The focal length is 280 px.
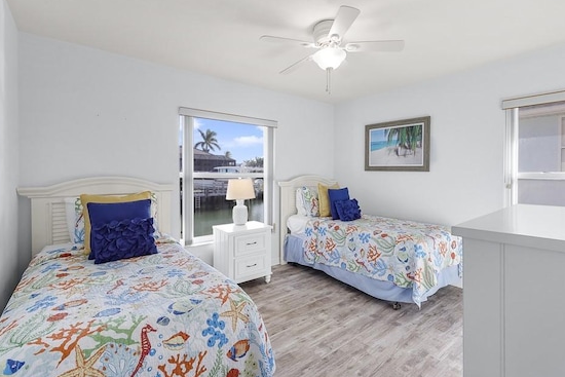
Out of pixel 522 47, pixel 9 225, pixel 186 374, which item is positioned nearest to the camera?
pixel 186 374

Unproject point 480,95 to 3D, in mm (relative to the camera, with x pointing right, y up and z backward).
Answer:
(2107, 997, -2915)

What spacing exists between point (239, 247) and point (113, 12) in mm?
2263

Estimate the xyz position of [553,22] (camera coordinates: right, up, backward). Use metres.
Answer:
(1.99, 1.22, -1.98)

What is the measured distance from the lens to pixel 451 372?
1817 mm

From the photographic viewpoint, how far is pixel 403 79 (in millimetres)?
3288

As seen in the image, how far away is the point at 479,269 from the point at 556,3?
2.06 metres

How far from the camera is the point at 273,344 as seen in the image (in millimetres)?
2135

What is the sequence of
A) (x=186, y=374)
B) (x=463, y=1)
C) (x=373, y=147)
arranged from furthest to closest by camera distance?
(x=373, y=147) > (x=463, y=1) > (x=186, y=374)

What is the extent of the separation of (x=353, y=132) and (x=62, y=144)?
3508 millimetres

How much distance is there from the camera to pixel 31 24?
7.01 feet

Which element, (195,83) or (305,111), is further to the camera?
(305,111)

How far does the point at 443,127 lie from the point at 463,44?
109cm

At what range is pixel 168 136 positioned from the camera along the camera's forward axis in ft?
9.82

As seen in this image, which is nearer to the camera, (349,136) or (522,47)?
(522,47)

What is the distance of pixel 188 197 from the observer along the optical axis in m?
3.18

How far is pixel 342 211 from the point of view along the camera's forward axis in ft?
11.3

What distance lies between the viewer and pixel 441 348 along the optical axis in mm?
2057

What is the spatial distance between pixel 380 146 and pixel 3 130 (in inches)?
149

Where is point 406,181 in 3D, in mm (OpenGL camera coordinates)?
(1621, 98, -3644)

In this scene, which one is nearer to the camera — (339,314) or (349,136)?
(339,314)

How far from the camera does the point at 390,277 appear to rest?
263 centimetres

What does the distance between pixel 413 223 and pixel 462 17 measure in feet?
6.88
